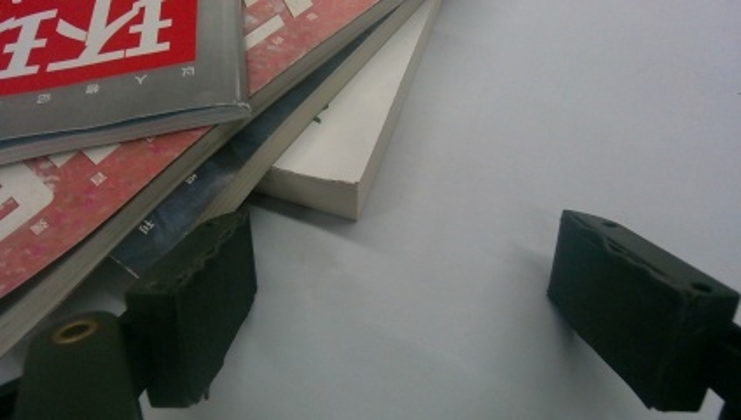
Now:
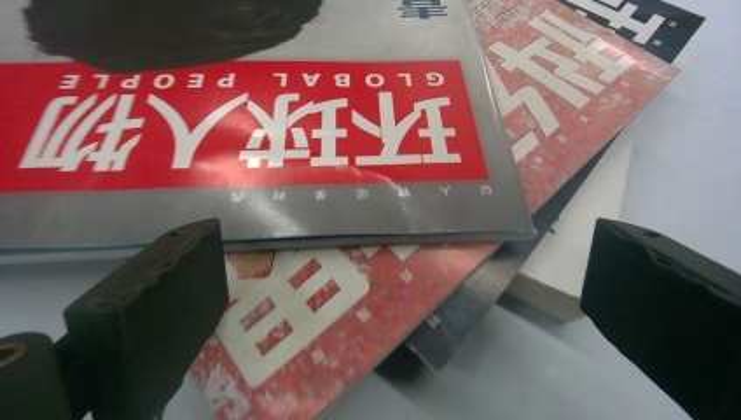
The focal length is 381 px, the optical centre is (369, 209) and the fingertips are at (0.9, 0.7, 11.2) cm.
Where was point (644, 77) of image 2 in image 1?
out of view
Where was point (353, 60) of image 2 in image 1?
out of view
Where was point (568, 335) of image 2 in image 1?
[359, 232]
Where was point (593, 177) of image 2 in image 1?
[375, 60]
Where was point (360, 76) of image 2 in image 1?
out of view
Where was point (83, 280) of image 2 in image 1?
out of view
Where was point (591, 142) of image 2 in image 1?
[344, 15]
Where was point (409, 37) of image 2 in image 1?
out of view
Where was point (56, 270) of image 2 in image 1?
out of view
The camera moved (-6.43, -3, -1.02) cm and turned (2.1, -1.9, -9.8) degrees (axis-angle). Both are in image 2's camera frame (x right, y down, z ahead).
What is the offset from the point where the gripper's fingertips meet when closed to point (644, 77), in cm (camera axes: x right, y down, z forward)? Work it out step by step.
Same point in image 1: out of view, so can't triangulate
Depth: about 13.6 cm
Right of the camera = (x - centre x) * depth / focal length = (644 - 369) * 13.6 / 381 = 9.8 cm
Down from the camera = (y - centre y) * depth / focal length = (77 - 209) * 13.6 / 381 = -4.7 cm
From the fingertips = (right, down, depth) - fingertips = (9.8, -4.7, 13.6) - (0.9, 0.7, 11.2) = (8.9, -5.4, 2.4) cm
Is that point where the fingertips would close? no
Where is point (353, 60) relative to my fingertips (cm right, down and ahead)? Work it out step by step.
Same point in image 1: out of view, so can't triangulate
Depth: about 12.6 cm
Right of the camera = (x - centre x) * depth / focal length = (353 - 369) * 12.6 / 381 = -0.5 cm
Down from the camera = (y - centre y) * depth / focal length = (60 - 209) * 12.6 / 381 = -4.9 cm
From the fingertips = (right, down, depth) - fingertips = (-0.5, -4.9, 12.6) - (0.9, 0.7, 11.2) = (-1.4, -5.6, 1.4) cm
Is that point where the fingertips would close? no
